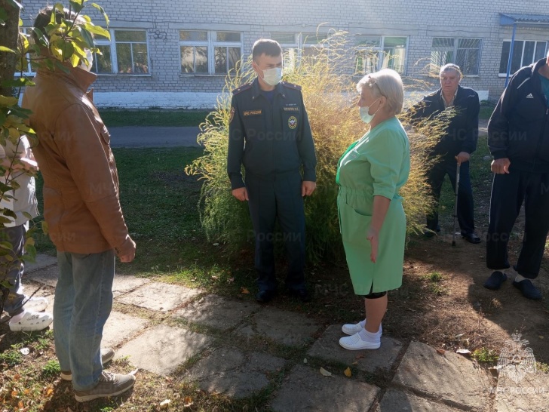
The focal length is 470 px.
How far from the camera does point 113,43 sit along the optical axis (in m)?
18.3

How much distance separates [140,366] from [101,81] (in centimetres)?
1742

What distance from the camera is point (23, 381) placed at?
9.22 feet

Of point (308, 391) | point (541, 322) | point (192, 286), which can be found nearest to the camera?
point (308, 391)

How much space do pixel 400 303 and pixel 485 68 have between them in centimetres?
2130

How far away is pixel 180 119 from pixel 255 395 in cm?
1415

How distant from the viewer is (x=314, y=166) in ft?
12.5

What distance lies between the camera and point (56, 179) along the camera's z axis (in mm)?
2246

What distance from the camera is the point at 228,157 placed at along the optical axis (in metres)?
3.71

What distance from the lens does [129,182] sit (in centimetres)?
764

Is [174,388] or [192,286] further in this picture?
[192,286]

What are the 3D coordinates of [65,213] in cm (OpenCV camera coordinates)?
(-101, 4, 228)

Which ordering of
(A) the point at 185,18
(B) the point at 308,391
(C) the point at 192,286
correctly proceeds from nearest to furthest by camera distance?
(B) the point at 308,391, (C) the point at 192,286, (A) the point at 185,18

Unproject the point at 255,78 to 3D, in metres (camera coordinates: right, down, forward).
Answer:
(-0.15, -1.01, 3.75)

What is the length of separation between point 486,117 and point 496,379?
15718mm

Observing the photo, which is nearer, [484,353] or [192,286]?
[484,353]

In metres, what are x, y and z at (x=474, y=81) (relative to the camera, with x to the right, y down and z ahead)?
(9.21, -5.74, 21.69)

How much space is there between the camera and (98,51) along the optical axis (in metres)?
2.10

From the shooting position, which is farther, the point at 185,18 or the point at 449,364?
the point at 185,18

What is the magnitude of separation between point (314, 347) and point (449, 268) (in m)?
1.93

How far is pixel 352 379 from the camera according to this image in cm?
277

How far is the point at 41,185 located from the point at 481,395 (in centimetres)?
722

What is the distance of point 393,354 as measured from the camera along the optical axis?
3.03 meters
